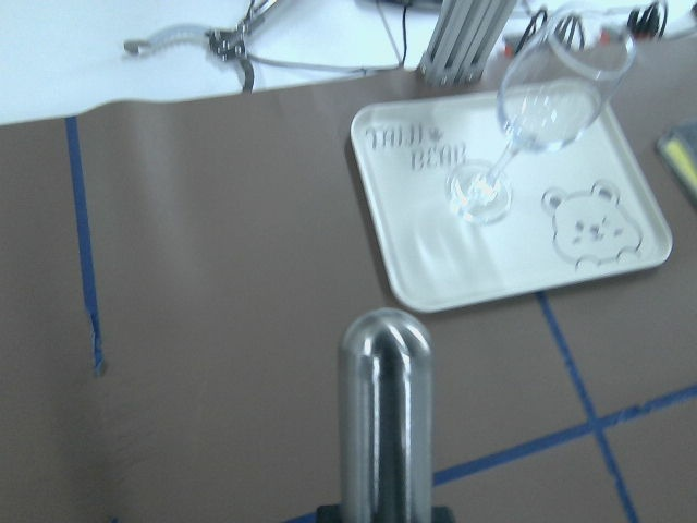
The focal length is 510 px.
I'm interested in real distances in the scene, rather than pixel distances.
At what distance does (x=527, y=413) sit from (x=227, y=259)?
298mm

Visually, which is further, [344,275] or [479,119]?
[479,119]

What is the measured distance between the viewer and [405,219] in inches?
19.63

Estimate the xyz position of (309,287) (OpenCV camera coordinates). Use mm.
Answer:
(-35, 20, 457)

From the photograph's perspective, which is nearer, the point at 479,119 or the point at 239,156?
the point at 239,156

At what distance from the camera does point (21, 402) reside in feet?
1.26

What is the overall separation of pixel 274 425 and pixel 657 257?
0.42 m

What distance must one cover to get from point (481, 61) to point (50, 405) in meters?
0.53

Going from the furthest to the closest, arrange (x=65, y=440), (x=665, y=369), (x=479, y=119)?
(x=479, y=119), (x=665, y=369), (x=65, y=440)

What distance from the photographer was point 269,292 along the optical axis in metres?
0.45

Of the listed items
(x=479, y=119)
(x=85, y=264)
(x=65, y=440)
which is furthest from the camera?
(x=479, y=119)

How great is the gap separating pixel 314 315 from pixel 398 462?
34.4 centimetres

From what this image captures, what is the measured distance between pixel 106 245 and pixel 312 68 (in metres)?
0.39

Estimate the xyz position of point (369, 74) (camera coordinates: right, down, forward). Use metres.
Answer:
(0.023, -0.211, 0.562)

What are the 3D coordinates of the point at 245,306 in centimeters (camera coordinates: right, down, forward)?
(-9.0, 3.7, 44.1)

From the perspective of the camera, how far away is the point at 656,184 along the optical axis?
1.868ft

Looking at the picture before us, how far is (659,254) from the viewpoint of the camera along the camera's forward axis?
1.733 feet

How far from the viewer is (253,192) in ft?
1.59

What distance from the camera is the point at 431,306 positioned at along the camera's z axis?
463mm

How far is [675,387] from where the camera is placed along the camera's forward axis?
1.559 ft

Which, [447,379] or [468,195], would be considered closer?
[447,379]

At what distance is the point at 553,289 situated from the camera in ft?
1.63

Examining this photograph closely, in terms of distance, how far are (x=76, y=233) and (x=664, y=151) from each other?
2.061 ft
